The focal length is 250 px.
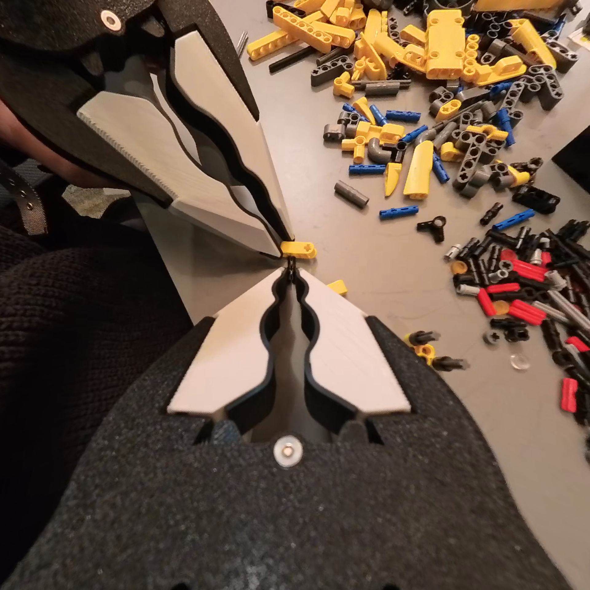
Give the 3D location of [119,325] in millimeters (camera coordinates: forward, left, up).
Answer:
(147, 105, -18)

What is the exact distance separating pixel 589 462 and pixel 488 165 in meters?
0.168

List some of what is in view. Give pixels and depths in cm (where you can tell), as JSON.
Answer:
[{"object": "yellow beam", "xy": [300, 249], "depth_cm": 15.0}, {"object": "short black pin", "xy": [291, 266]}]

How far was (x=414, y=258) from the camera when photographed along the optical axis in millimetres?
153

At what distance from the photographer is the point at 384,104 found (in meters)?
0.186

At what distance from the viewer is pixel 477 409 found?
0.129m

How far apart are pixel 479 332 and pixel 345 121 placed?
16.5cm

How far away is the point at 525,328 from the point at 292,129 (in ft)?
0.646

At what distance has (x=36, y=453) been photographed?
9.9 cm

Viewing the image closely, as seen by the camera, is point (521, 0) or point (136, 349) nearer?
point (136, 349)

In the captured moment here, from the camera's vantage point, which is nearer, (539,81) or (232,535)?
(232,535)

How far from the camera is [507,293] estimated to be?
5.43 inches

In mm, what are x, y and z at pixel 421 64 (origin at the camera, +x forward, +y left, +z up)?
(182, -93, 169)

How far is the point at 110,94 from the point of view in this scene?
9.4cm

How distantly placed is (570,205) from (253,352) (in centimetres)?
21.1

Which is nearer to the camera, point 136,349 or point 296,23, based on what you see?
point 136,349

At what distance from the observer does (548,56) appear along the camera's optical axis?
17.4 cm

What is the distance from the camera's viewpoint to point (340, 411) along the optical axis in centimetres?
6.8
